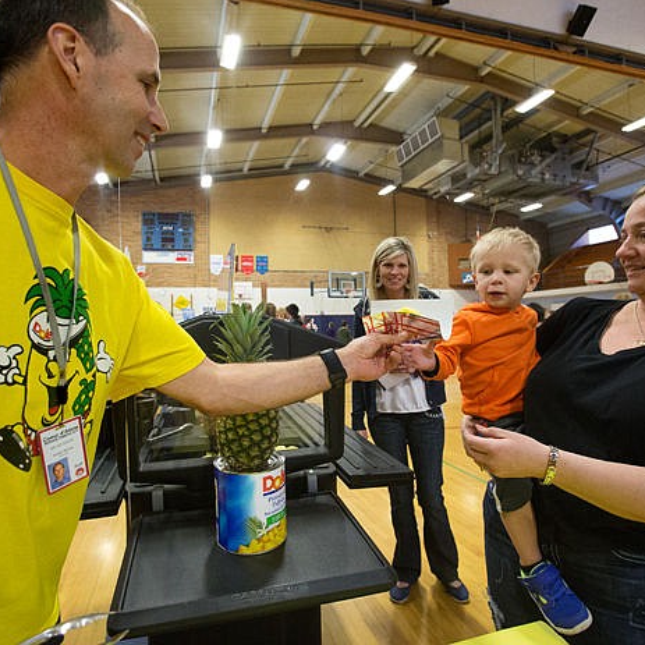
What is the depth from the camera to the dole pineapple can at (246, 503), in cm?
98.2
